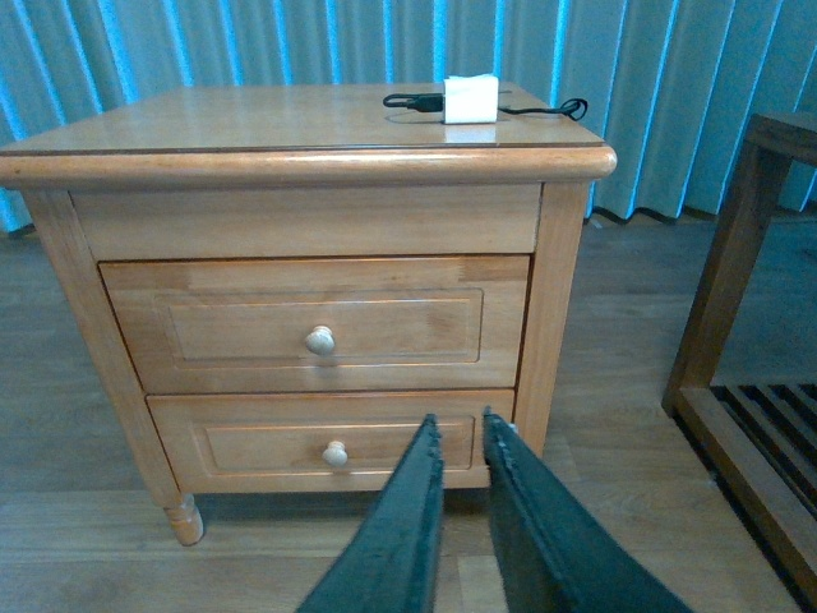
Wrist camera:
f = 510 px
### What size is the drawer at <412, 322> along its longest edge in m?
0.365

